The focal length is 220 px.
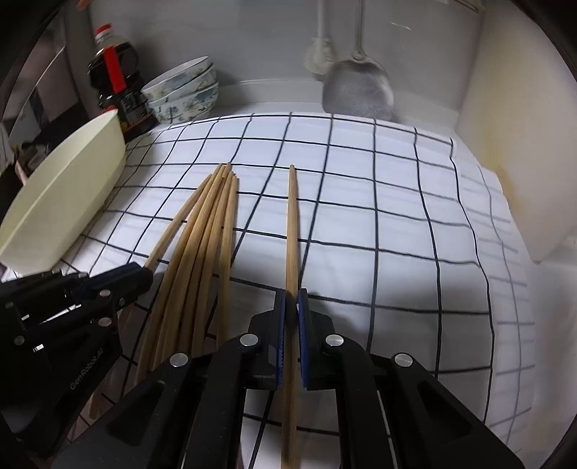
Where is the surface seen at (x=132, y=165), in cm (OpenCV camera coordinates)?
(-20.9, -10.7, 22.8)

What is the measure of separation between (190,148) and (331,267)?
0.209 meters

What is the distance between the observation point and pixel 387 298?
0.122 m

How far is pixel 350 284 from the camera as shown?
12.9 centimetres

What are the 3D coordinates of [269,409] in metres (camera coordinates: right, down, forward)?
(-0.011, 0.085, 0.092)

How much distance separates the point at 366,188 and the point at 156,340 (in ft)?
0.631

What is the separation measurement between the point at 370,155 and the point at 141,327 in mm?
240

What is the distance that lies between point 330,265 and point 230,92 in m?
0.343

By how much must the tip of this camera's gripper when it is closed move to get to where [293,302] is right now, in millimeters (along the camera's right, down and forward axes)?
(1, -5, -7)

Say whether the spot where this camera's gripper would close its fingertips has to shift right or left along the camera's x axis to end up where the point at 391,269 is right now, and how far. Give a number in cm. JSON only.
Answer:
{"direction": "right", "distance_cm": 6.4}

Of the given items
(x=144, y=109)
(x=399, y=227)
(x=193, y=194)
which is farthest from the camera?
(x=144, y=109)

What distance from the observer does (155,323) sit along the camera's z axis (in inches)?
4.44

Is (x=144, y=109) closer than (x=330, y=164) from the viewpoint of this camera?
No

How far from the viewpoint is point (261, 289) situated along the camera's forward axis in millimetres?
131

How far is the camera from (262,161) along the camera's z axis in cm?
20.3

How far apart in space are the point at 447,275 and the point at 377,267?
0.054 metres

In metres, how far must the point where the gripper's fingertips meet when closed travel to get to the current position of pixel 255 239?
0.053

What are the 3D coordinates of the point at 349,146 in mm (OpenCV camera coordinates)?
(59, -99, 199)

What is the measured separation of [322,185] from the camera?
0.589 feet

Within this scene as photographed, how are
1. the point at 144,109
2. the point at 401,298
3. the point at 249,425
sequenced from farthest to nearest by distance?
the point at 144,109
the point at 401,298
the point at 249,425

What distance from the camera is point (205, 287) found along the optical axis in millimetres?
127

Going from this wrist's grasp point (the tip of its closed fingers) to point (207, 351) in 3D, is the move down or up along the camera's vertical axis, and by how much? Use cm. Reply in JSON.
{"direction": "down", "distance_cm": 2.3}

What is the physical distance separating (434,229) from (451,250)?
0.023 metres

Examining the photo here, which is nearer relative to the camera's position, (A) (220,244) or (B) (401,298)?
(B) (401,298)

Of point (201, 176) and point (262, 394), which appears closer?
point (262, 394)

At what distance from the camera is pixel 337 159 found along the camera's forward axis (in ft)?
0.641

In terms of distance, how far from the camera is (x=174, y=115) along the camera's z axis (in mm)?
243
